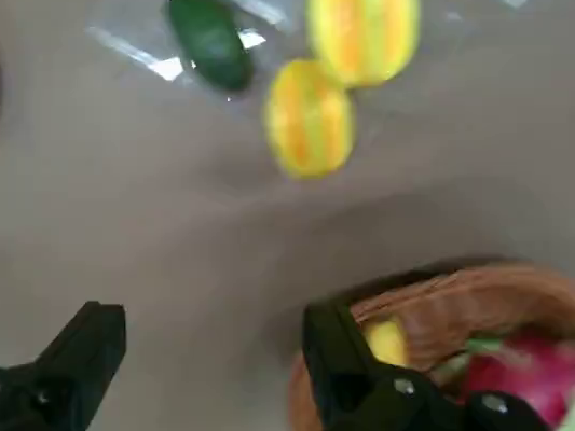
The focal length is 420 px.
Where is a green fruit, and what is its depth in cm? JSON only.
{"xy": [205, 31], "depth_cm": 33.5}
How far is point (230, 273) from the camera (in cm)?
47.0
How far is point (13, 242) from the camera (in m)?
0.462
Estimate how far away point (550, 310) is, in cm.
45.2
